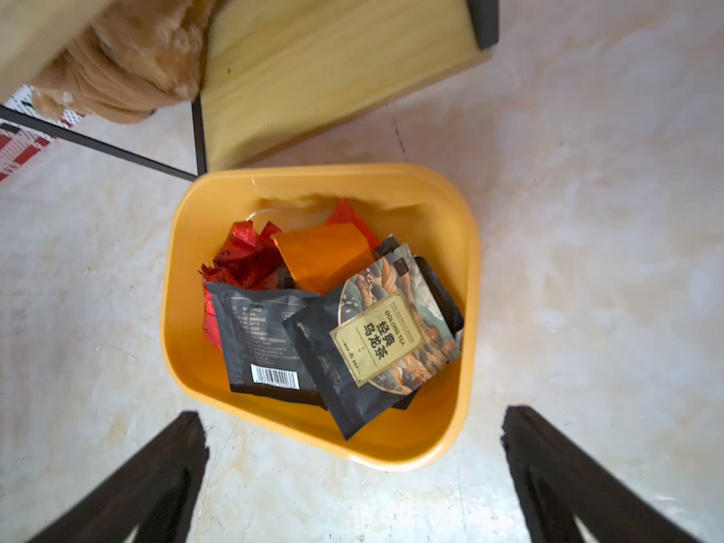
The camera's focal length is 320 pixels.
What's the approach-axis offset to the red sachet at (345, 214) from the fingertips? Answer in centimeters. roughly 17 centimeters
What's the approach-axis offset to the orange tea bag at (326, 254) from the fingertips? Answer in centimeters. roughly 13 centimeters
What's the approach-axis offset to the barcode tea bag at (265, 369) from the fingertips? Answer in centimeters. roughly 11 centimeters
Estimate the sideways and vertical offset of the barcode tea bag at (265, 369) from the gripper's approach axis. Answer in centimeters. 6 centimeters left / 8 centimeters down
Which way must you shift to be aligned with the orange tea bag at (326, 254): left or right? left
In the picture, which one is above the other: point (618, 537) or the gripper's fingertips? the gripper's fingertips
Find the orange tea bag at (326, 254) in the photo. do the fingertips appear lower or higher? lower
